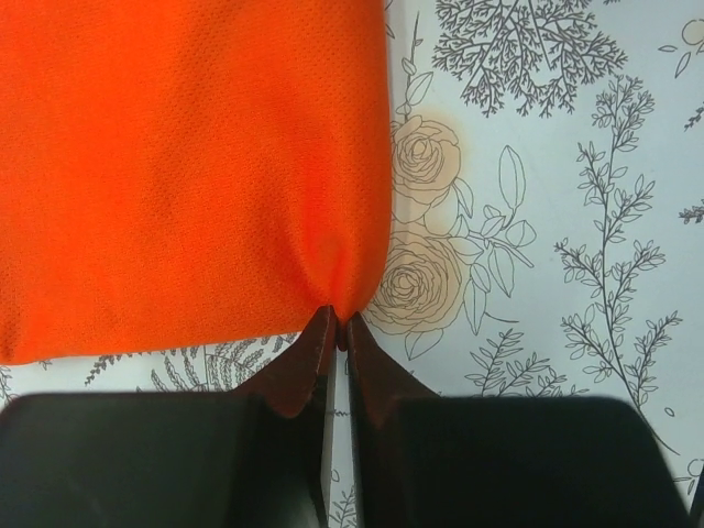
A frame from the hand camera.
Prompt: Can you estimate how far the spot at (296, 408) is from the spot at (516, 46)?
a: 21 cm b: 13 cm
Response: b: 13 cm

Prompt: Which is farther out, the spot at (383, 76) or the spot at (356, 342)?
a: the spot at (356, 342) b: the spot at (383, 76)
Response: b: the spot at (383, 76)

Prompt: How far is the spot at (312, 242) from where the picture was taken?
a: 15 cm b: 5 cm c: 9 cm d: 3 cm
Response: a: 15 cm

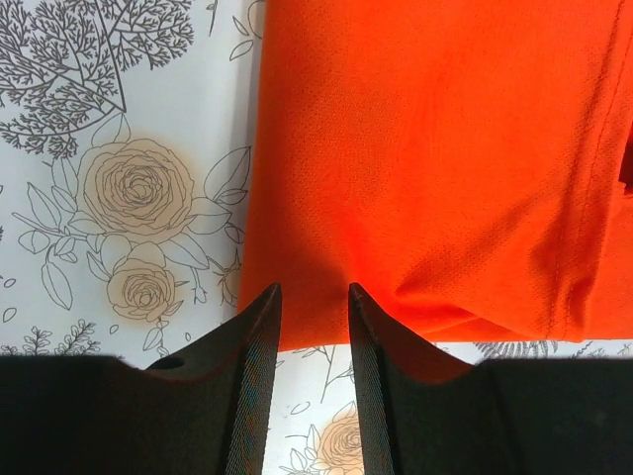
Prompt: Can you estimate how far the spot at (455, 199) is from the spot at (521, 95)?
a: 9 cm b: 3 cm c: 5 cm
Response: c: 5 cm

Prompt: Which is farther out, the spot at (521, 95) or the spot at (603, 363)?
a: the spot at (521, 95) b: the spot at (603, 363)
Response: a: the spot at (521, 95)

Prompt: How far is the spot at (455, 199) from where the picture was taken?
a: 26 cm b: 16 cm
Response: b: 16 cm

